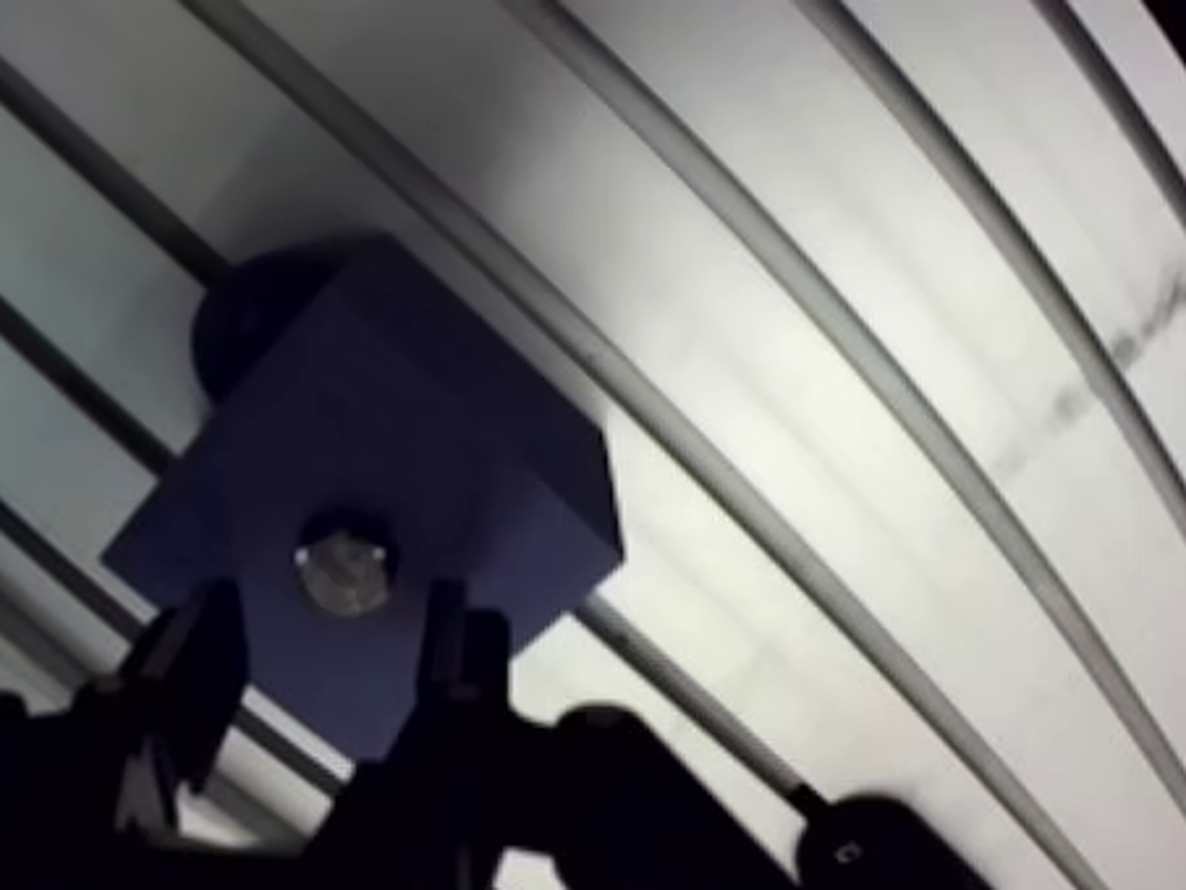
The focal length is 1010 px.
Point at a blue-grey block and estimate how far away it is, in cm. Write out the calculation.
Location: (391, 422)
Edges: (233, 389), (528, 640)
Apparent size = sqrt((528 - 233)^2 + (640 - 389)^2) = 387 px
Actual size: about 7.3 cm
Distance from the camera = focal length * actual size / apparent size = 1010 * 7.3 / 387 = 19.1 cm
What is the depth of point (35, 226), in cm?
23.0
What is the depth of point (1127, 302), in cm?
23.0
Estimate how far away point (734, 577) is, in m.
0.266
